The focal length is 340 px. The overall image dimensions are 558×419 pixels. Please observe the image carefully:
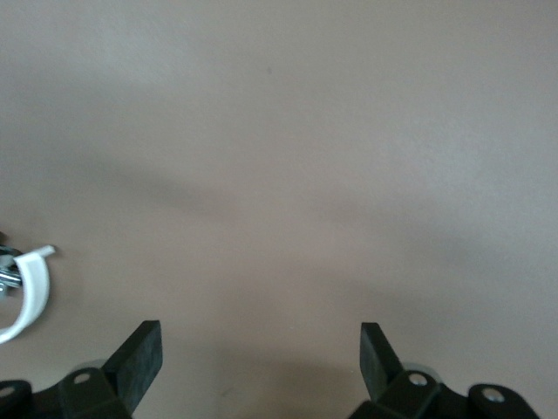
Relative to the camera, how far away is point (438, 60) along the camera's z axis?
330 mm

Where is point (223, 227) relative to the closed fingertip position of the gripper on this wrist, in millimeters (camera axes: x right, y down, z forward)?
(-53, -47, 206)

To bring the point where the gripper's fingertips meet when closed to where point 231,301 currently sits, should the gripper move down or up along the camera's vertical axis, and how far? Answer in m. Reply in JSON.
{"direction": "down", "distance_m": 0.040}

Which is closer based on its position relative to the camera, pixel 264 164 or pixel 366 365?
pixel 366 365

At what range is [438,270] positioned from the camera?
0.38 m

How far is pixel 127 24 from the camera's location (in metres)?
0.32

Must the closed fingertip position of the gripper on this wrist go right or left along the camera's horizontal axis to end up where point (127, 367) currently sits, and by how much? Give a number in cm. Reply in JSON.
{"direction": "left", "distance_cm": 4.5}

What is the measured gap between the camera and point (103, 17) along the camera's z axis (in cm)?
31.9

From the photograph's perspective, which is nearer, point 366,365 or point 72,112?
point 366,365

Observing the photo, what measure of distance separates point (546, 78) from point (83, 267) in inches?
20.83

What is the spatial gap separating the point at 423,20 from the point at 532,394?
0.47m

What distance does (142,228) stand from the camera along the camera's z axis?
0.37 meters

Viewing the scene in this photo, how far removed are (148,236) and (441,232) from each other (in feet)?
1.06

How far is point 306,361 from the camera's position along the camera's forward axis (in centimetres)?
41.3

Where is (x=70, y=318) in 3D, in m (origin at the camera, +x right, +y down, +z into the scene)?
(-0.251, 0.124, 0.397)

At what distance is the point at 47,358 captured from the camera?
410 mm

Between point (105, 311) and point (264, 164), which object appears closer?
point (264, 164)

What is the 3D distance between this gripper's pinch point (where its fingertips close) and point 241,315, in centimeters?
24.2

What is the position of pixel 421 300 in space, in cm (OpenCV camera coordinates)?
(16.3, 10.2, 39.3)

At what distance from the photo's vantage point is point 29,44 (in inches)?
12.80

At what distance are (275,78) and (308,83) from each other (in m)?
0.03

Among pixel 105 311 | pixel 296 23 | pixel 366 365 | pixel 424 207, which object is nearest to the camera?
pixel 366 365

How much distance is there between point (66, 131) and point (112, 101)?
5.8 cm

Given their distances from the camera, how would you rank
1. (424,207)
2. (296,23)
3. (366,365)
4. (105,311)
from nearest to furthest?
(366,365) → (296,23) → (424,207) → (105,311)

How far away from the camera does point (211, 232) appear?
0.37 meters

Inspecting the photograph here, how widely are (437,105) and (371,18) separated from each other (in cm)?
10.6

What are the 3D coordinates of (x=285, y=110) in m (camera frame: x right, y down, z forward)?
(0.004, -0.104, 0.341)
